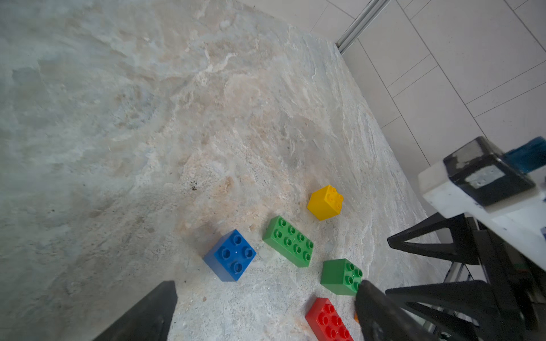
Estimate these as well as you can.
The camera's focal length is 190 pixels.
tool tip to the small green brick @ <283, 237> = 135 millimeters
forward reach from fingertips to the small blue plastic brick @ <228, 258> = 55 millimeters
the small blue plastic brick @ <228, 258> left-right offset from the gripper axis = left by 31 millimeters
